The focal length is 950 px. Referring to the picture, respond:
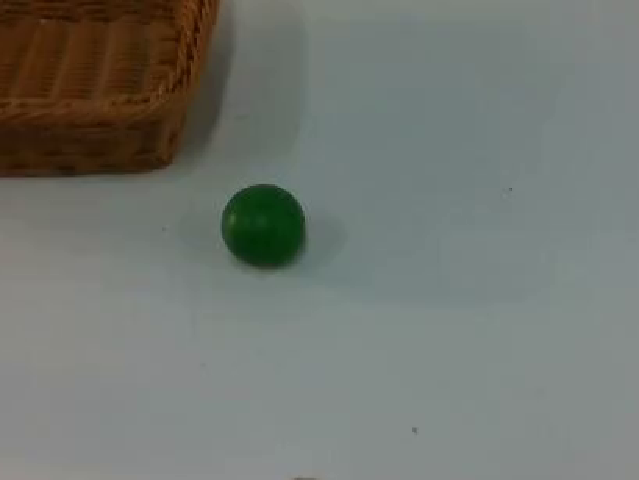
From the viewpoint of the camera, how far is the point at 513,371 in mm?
465

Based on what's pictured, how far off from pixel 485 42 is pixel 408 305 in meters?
0.23

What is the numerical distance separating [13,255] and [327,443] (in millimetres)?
217

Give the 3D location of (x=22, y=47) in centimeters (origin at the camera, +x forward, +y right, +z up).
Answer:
(65.8, -19.6, 12.7)

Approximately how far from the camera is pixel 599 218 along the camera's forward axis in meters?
0.53

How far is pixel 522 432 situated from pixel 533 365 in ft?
0.13

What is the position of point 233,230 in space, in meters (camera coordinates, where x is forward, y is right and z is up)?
(0.504, -0.045, 0.005)

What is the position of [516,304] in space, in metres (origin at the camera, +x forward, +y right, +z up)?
(0.493, 0.103, -0.034)

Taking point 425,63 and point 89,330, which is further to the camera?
point 425,63

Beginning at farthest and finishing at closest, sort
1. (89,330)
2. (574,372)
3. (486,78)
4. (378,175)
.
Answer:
(486,78)
(378,175)
(89,330)
(574,372)

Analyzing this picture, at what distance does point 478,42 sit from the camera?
0.64 metres

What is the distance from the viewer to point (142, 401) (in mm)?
472

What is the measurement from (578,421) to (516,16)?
12.56 inches

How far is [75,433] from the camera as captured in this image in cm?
46.3

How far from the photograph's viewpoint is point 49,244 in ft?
1.79

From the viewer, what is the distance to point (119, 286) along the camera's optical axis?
52.2 centimetres

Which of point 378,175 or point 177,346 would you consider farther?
point 378,175

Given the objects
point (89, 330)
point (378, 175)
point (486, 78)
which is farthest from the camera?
point (486, 78)

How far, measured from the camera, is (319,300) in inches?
19.86

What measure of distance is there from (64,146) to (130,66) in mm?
102

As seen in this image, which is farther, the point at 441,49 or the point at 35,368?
the point at 441,49

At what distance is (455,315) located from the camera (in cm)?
49.1

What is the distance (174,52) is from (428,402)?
309mm
